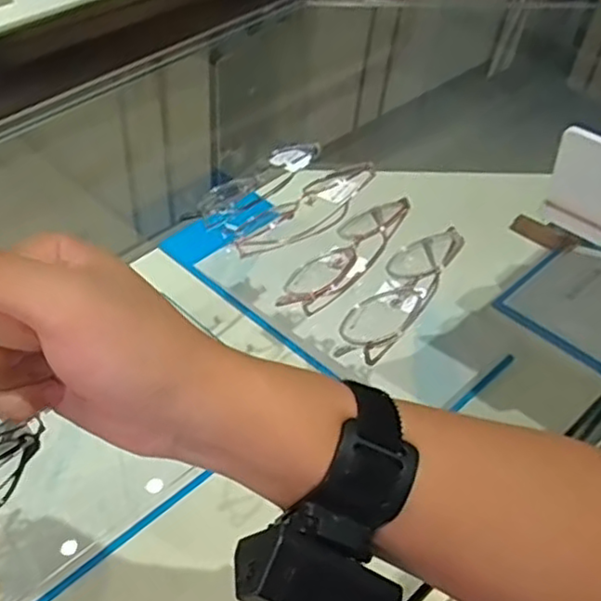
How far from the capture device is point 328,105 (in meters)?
2.175

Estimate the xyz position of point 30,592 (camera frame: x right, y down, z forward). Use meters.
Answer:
(-0.227, 0.245, 0.508)

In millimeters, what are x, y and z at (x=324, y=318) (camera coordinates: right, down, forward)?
(22, 23, 699)

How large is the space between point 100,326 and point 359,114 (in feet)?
6.888

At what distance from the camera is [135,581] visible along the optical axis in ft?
1.725

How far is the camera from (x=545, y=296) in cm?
77.9

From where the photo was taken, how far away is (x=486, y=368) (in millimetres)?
692

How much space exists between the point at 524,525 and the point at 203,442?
13.9cm

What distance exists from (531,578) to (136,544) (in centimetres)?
37.0

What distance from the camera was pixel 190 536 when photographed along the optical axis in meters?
0.553

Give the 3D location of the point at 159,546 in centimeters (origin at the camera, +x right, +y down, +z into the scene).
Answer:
(-12.4, 21.6, 54.8)

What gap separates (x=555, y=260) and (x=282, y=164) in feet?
1.257

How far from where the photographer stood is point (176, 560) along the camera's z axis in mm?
540

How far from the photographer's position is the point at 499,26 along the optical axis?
2491 mm

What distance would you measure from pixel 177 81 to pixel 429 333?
114.2 centimetres

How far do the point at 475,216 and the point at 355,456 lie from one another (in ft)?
2.276

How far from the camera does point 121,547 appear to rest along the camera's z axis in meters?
0.544

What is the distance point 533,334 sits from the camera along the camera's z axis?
2.554ft
